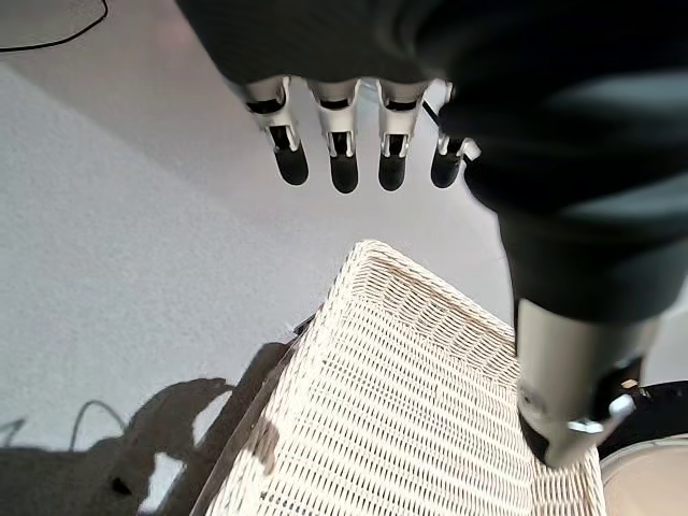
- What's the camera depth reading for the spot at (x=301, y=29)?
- Approx. 7.0 cm
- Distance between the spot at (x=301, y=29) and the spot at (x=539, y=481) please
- Approx. 50.1 cm
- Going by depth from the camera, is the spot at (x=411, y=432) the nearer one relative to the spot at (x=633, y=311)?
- No
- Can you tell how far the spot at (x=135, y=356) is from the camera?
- Approx. 36.0 cm
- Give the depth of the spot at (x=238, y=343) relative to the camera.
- Approx. 40.4 cm
